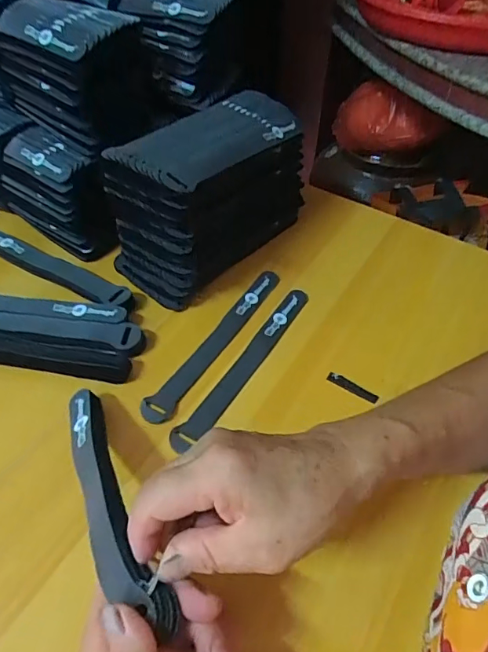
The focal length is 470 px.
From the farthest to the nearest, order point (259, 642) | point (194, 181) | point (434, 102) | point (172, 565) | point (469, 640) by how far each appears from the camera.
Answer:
point (434, 102)
point (194, 181)
point (259, 642)
point (172, 565)
point (469, 640)

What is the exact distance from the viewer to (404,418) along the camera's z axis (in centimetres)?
27.5

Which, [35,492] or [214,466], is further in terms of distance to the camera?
[35,492]

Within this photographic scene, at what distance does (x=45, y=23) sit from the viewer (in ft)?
1.302

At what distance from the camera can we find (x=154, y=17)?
1.454 ft

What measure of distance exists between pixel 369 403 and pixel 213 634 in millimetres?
221

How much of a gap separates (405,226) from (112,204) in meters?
0.341

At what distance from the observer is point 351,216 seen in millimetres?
568

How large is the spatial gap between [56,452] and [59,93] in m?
0.302

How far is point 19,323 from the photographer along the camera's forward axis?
41.2 centimetres

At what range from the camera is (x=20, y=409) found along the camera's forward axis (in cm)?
38.4

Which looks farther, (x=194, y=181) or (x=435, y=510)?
(x=194, y=181)

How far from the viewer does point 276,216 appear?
51.3 centimetres

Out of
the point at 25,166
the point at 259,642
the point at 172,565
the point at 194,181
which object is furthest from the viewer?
the point at 25,166

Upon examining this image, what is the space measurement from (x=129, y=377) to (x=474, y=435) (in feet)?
0.859

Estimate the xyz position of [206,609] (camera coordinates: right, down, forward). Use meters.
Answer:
(-0.018, 0.137, 0.229)

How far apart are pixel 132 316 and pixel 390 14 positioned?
605 mm

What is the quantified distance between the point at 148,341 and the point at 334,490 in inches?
9.58

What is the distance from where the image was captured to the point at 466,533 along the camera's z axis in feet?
0.748

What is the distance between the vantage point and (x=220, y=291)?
18.59 inches

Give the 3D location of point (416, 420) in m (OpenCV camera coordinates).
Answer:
(0.100, 0.055, 0.273)

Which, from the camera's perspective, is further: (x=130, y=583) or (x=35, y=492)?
(x=35, y=492)

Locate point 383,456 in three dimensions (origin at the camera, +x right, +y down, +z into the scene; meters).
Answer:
(0.074, 0.069, 0.251)
